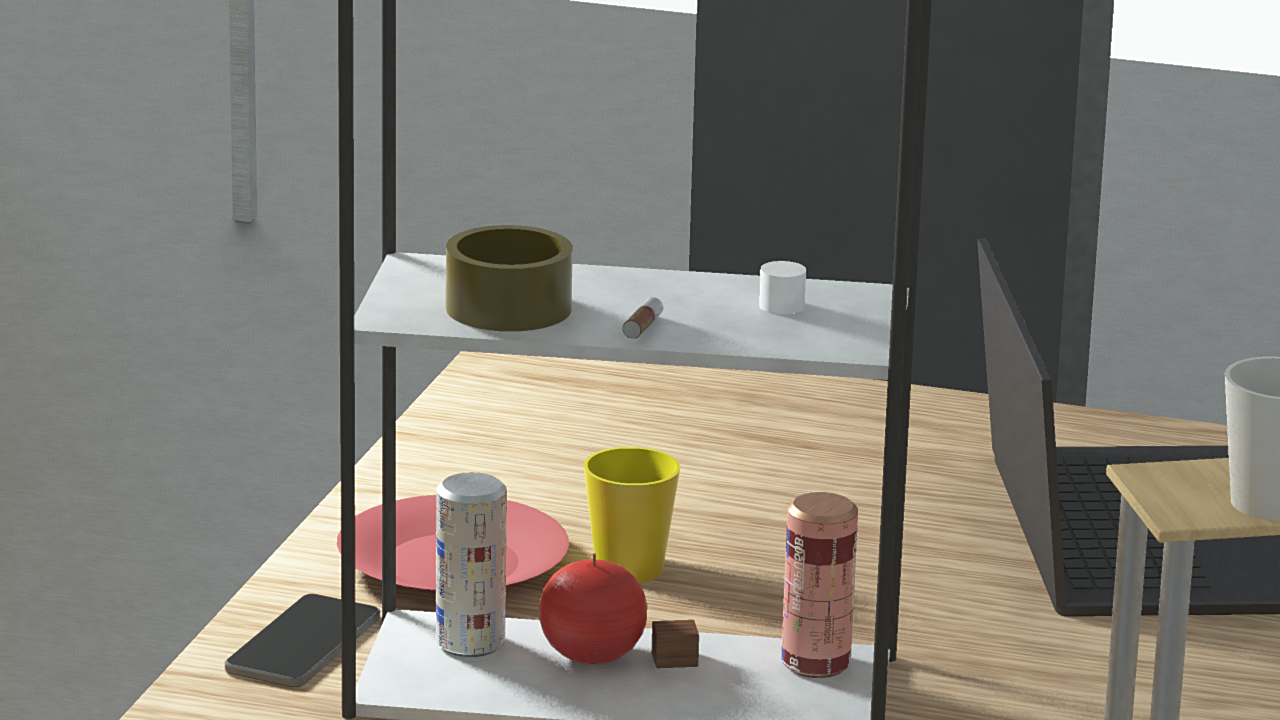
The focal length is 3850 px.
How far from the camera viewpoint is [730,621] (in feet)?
9.93

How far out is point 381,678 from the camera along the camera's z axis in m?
2.90

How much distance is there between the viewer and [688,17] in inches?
292.70

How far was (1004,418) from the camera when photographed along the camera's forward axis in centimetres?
322.7

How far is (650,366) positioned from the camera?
352.3 cm

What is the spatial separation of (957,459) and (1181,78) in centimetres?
392.2

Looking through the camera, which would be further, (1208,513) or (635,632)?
(635,632)

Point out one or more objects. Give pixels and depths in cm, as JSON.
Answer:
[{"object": "cap", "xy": [782, 287], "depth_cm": 278.6}, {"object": "phone", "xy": [298, 641], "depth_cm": 295.6}]

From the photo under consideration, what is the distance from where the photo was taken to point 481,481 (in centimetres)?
290.8

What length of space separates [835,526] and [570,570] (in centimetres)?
20.6

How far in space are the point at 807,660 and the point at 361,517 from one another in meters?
0.44

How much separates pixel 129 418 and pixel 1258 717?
2885 millimetres

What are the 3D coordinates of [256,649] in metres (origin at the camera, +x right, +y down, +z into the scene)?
(-0.293, 0.221, 2.941)

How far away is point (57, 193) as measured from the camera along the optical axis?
640.2 centimetres

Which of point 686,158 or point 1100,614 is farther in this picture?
point 686,158

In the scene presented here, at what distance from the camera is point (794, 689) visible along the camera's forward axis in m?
2.89

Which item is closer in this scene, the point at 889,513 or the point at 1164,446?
the point at 889,513

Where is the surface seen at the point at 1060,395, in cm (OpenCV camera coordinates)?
(51.2, 4.3, 468.9)
